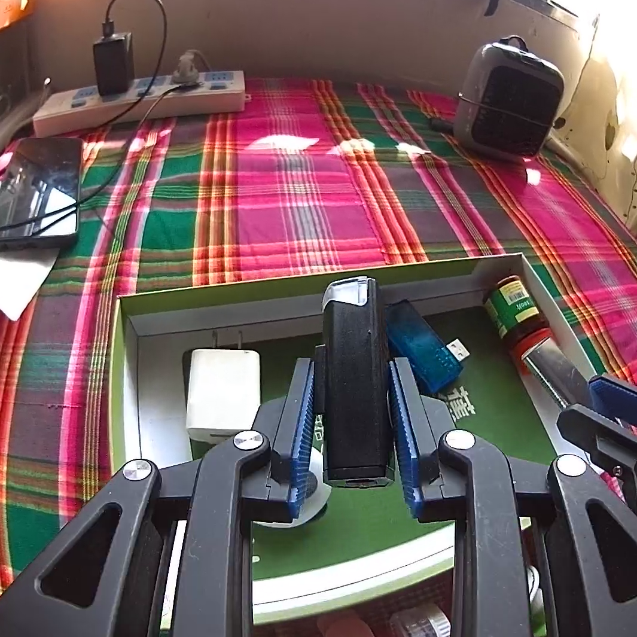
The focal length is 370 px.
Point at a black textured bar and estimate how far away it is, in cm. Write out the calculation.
Position in the image: (354, 377)
Edge pixels: (313, 384), (388, 381)
Size in the image = sqrt((388 - 313)^2 + (384 - 381)^2) = 75 px
True size ≈ 2.3 cm
Depth = focal length * true size / size in the image = 370 * 2.3 / 75 = 11.3 cm
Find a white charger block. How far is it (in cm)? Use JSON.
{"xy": [223, 392], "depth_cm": 14.8}
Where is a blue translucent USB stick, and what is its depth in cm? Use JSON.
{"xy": [419, 341], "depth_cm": 19.1}
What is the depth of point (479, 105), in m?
0.350
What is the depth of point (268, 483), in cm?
7.0
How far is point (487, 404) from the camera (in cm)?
18.9
